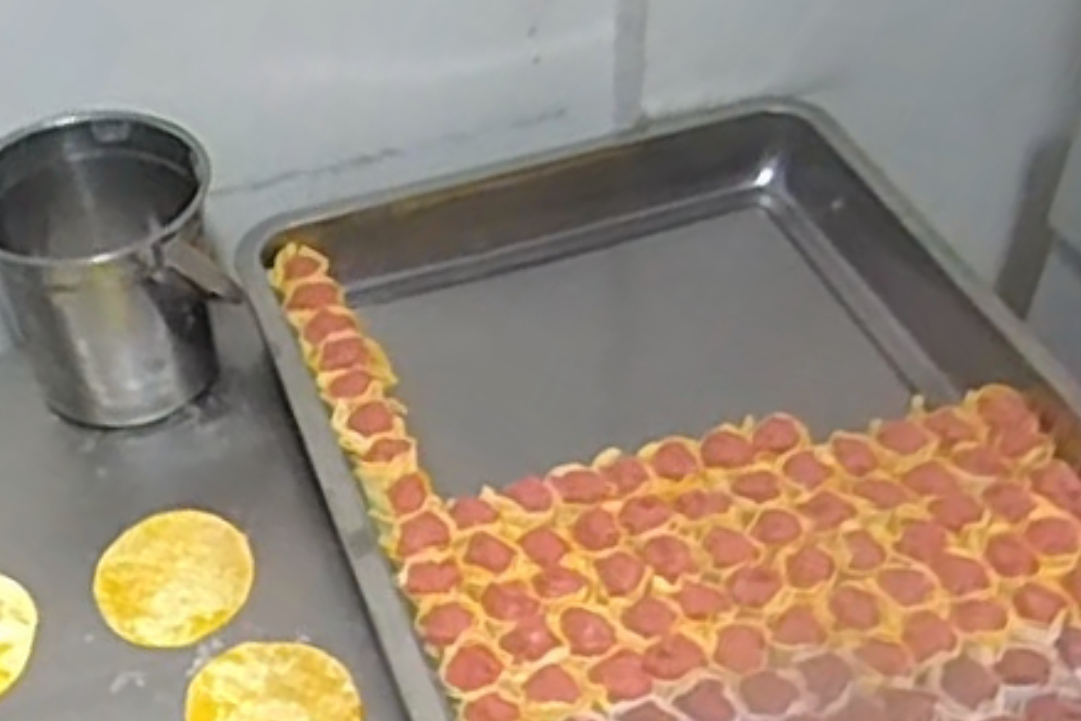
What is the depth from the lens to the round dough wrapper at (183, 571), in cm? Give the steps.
Edges: (93, 579), (255, 579)
Actual size across the view ≈ 8.6 cm
Size in pixels = 255 - 93 = 162 px
Focal length ≈ 1430 px
Distance from the camera = focal length * actual size / size in pixels = 1430 * 8.6 / 162 = 75.9 cm
